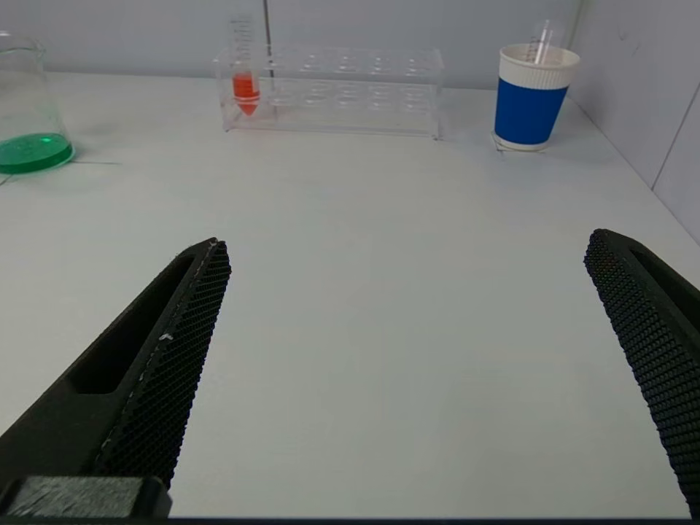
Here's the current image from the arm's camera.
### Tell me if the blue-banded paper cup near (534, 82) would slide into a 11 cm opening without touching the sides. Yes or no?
yes

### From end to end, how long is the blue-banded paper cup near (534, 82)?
8.9 cm

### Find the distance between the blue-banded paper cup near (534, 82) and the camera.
45.2 cm

